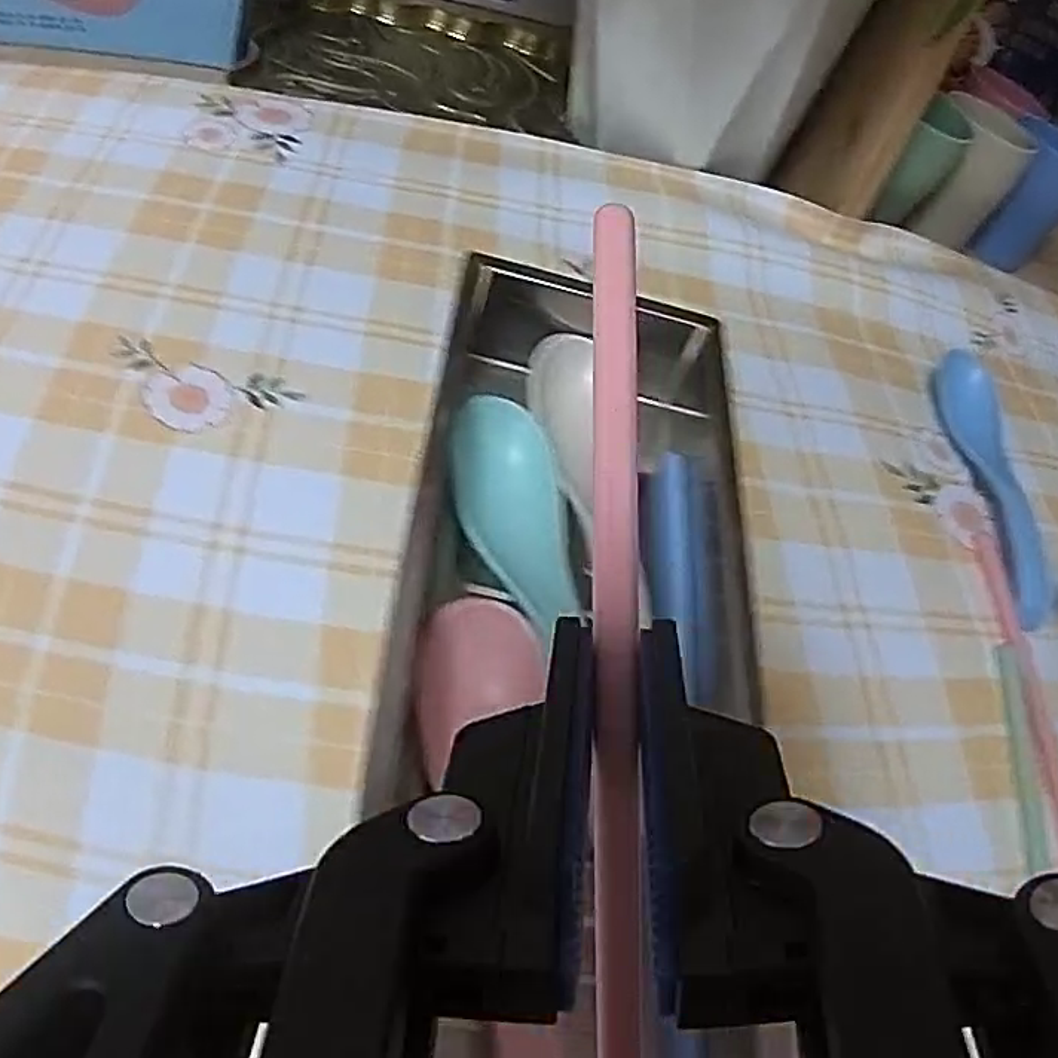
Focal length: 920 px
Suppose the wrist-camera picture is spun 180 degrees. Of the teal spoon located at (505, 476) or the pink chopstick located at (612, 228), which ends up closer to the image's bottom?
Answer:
the pink chopstick
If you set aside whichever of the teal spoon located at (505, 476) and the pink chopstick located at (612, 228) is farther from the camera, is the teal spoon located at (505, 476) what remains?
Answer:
no
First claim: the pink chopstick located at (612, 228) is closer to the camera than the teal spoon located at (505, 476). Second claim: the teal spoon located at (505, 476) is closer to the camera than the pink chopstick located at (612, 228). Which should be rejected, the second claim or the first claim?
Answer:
the second claim
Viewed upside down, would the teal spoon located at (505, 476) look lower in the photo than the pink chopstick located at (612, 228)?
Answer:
no
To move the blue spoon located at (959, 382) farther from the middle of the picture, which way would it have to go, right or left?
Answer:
right
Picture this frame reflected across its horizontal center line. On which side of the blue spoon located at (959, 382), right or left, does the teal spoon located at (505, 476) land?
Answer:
left
